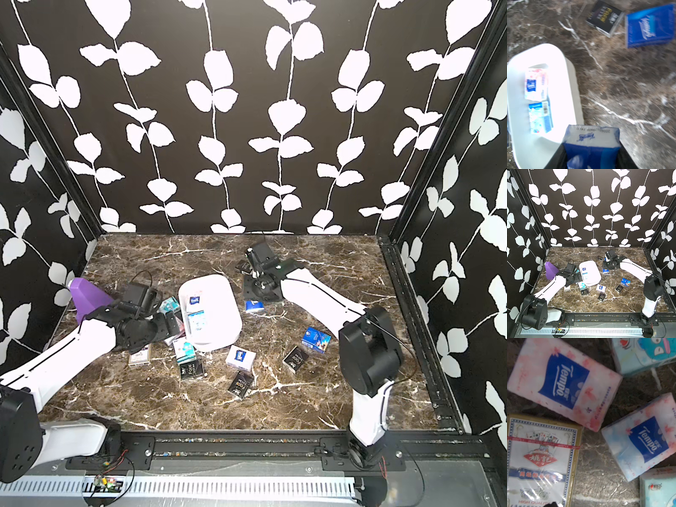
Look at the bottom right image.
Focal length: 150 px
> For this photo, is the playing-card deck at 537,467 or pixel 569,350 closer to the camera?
Pixel 569,350.
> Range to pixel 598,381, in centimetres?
12.4 cm.
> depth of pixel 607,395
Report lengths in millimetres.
124 mm.
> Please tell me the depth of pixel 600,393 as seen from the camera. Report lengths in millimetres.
124 mm.
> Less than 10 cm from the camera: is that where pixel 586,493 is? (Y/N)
N.
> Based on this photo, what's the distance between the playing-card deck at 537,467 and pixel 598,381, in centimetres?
8.7 cm.
